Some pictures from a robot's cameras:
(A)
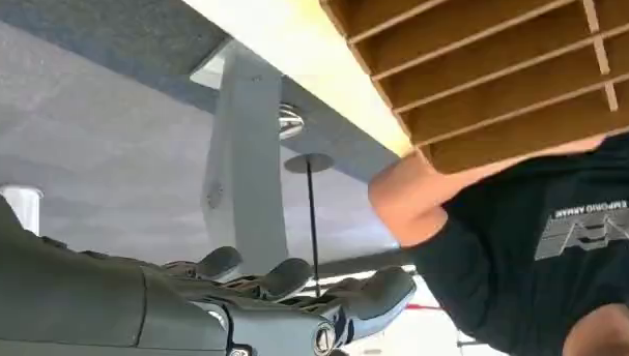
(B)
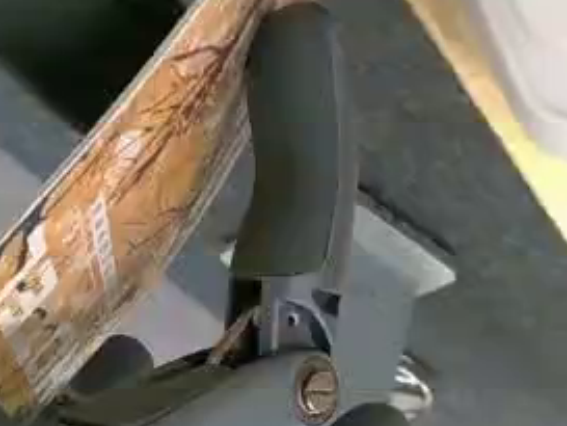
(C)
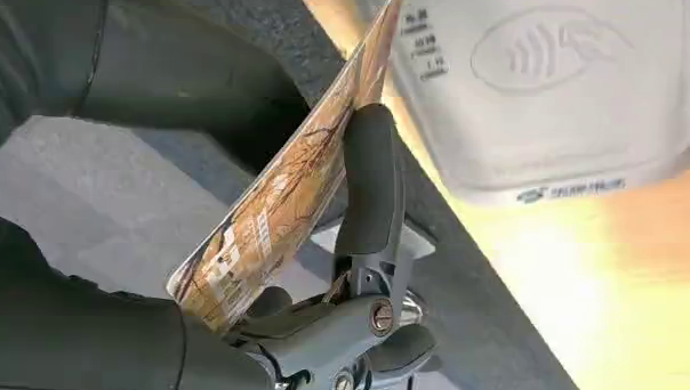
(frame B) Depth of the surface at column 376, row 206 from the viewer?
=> 1.44 m
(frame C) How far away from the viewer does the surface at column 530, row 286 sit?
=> 0.29 m
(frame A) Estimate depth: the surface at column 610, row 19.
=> 0.21 m
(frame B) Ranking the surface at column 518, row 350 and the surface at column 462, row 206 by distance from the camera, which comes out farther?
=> the surface at column 518, row 350
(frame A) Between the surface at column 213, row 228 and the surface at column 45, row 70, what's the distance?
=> 0.86 m
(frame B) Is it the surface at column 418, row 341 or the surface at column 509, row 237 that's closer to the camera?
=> the surface at column 509, row 237
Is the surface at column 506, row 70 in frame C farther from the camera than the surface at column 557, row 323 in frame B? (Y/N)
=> N
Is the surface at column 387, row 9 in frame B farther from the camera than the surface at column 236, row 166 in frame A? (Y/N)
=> N
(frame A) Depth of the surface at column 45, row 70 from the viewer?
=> 1.53 m
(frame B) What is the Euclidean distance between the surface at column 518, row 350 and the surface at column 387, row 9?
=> 0.87 m
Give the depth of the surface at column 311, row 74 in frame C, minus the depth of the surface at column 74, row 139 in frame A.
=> -0.89 m
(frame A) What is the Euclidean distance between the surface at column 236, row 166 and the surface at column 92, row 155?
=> 1.23 m
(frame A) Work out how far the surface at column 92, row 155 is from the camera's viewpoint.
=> 2.22 m
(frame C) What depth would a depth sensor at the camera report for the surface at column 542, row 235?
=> 0.25 m
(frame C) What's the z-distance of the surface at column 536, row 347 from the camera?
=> 2.10 m
